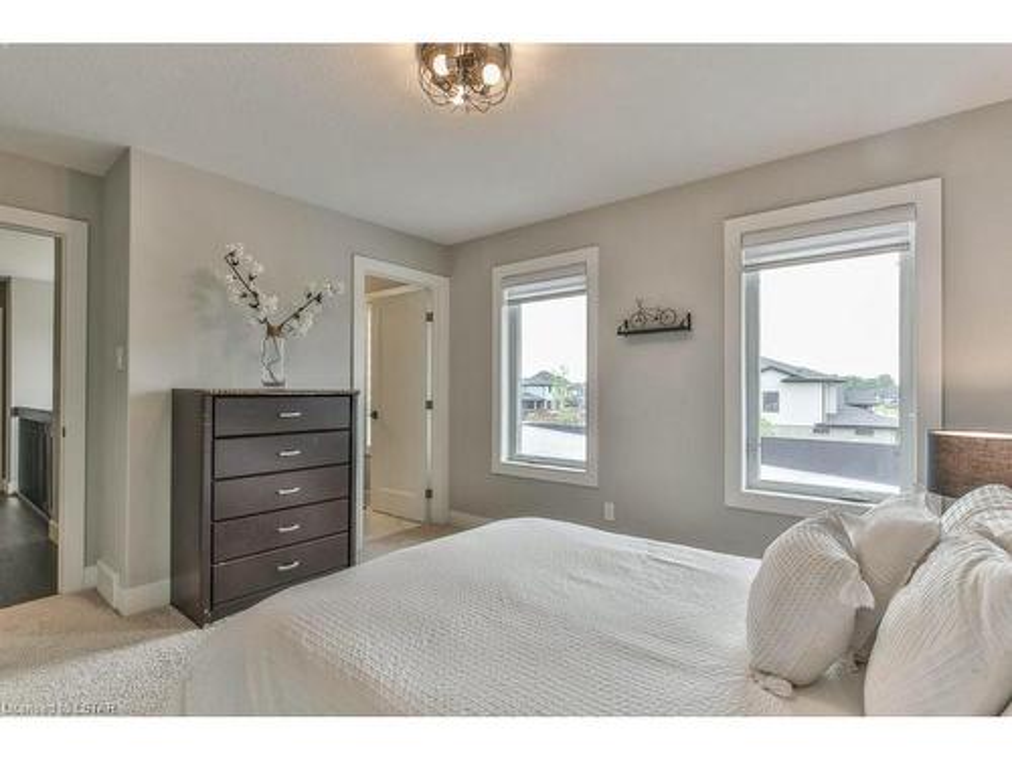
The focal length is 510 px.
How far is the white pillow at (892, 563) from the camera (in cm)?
111.8
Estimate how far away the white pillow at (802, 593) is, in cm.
100.7
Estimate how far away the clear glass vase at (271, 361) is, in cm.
308.4
